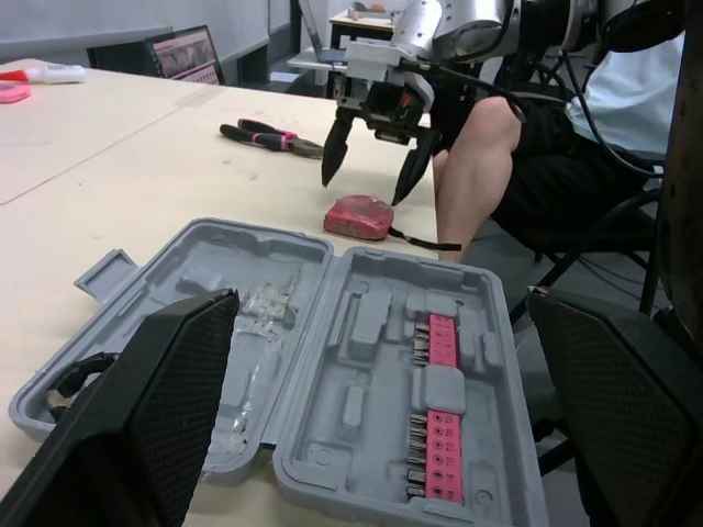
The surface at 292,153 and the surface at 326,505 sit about 17.9 inches from each other.
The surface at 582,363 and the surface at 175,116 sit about 26.2 inches from each other.
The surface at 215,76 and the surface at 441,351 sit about 48.6 inches from each other.
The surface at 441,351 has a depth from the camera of 10.2 inches.
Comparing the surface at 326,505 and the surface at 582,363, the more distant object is the surface at 326,505.
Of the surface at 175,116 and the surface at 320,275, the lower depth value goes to the surface at 320,275.
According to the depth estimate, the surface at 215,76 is 48.7 inches from the camera.
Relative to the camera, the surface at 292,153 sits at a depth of 21.8 inches.
